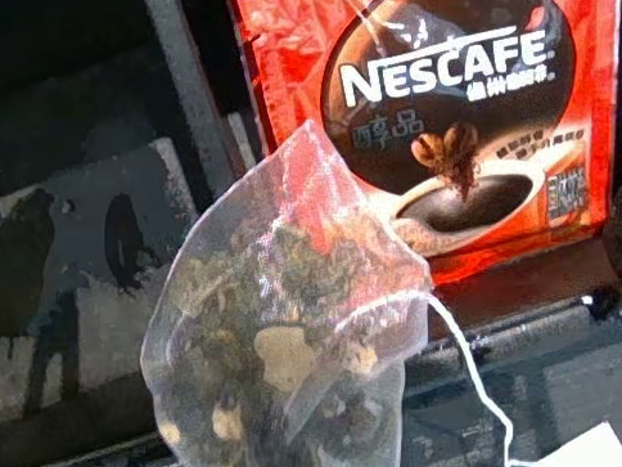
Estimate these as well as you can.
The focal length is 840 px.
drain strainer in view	false
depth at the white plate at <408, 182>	not found
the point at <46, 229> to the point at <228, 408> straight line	88mm
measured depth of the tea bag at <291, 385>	113mm
